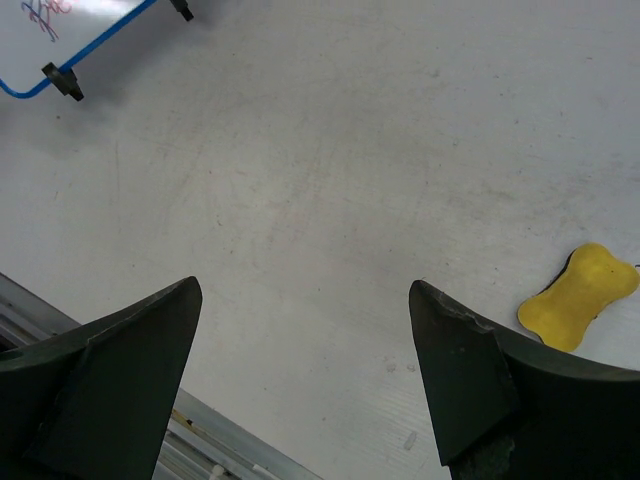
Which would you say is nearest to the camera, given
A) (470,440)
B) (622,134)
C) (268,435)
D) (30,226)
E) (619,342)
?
(470,440)

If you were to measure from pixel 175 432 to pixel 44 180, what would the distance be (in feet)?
1.18

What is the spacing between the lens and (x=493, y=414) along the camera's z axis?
0.08 m

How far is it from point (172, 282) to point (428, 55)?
12.54 inches

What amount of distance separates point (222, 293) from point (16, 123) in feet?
1.40

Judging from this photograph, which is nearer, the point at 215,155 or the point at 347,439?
the point at 347,439

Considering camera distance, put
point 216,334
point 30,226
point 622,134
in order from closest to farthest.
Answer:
1. point 622,134
2. point 216,334
3. point 30,226

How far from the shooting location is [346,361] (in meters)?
0.31

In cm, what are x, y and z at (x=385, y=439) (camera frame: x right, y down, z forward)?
(4.8, 14.4, 28.9)

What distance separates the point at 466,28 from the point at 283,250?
0.25 meters

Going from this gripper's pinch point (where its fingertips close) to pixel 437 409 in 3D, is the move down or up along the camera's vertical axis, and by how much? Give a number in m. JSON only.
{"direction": "down", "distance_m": 0.033}

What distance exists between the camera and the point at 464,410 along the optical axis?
3.81 inches

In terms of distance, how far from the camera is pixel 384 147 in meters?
0.34

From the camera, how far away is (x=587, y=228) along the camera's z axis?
271 mm

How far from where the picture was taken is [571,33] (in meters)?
0.30

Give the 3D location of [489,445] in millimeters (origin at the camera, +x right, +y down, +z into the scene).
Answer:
(36, 43, 84)

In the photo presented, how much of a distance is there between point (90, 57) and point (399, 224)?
18.52 inches

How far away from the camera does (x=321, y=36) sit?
38.4 centimetres

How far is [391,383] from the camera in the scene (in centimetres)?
29.6

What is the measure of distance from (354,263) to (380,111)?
0.14 meters

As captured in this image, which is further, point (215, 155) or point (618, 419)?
point (215, 155)

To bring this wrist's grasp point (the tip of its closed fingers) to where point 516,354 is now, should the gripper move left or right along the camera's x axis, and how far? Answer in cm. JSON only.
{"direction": "right", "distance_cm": 4.7}

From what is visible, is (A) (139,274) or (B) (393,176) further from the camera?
(A) (139,274)

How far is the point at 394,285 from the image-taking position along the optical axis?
0.31 metres

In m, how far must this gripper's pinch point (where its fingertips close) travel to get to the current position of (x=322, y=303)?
0.18

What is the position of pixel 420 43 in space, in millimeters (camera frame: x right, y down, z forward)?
(89, -180, 345)

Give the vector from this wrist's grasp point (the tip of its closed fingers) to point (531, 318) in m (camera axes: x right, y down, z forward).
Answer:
(0.145, 0.031, 0.107)
